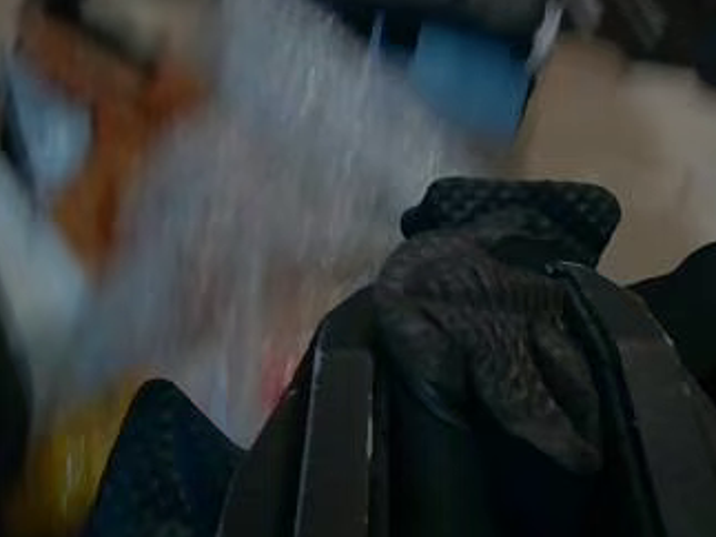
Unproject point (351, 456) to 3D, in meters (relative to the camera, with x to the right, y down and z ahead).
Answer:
(0.000, 0.015, 0.073)

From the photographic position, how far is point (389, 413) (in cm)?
8.2

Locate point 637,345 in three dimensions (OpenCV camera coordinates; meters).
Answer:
(0.026, 0.007, 0.082)

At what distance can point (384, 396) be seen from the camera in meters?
0.08

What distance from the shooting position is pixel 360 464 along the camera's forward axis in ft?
0.24

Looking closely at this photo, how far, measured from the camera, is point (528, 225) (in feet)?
0.43

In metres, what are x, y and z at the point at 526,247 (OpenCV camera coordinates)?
(0.022, -0.003, 0.114)

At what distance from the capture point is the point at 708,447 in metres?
0.07

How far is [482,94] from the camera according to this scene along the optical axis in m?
0.48

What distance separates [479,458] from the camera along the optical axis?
0.08 metres

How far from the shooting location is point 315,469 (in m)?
0.07

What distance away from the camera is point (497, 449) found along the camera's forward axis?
2.99 inches
